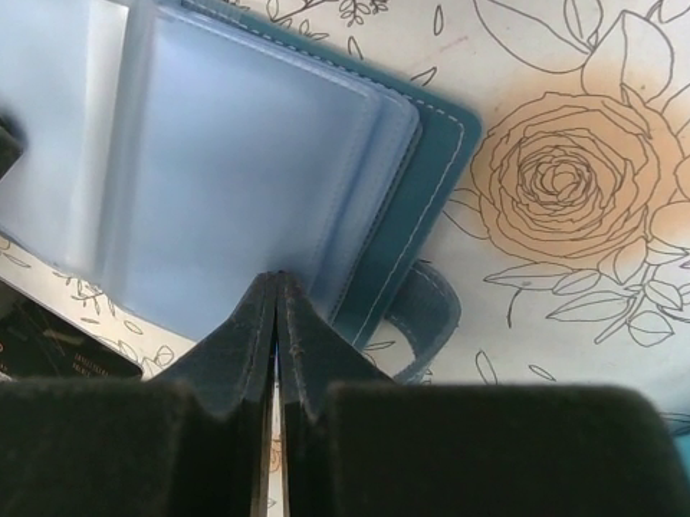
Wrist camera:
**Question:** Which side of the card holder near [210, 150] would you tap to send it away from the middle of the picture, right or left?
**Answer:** right

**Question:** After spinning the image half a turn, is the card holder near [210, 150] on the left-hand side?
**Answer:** no

